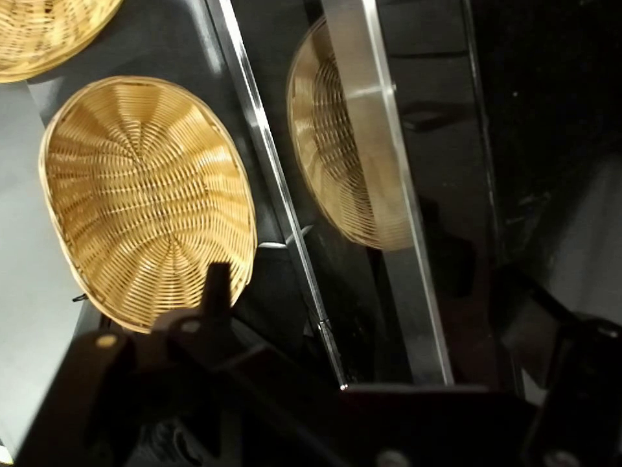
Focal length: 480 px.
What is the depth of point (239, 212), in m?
0.43
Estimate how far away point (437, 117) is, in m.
0.15
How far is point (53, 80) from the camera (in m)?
0.41
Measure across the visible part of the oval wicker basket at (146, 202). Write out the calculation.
Real size ≈ 16.1 cm
Edges: (55, 229), (243, 166)
Size in pixels = √((243 - 55)² + (229 - 166)²) = 198 px
